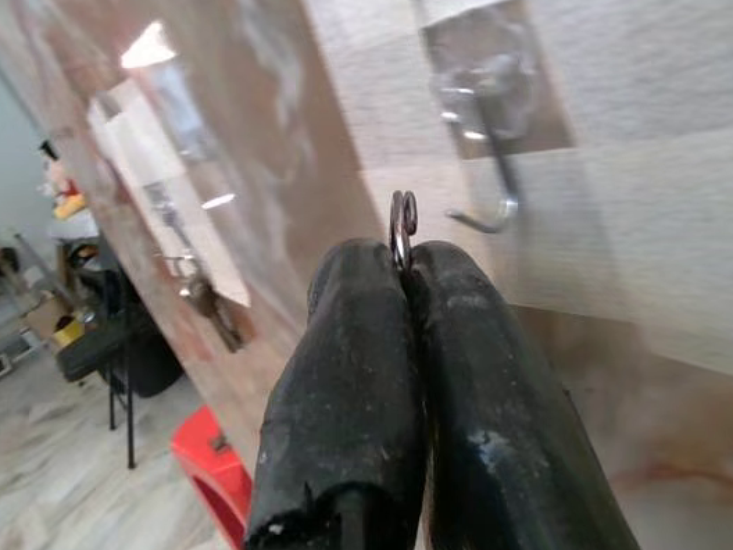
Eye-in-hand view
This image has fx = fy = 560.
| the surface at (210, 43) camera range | 17.7 cm |
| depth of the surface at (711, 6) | 6.7 cm |
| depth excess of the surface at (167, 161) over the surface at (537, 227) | 14.8 cm |
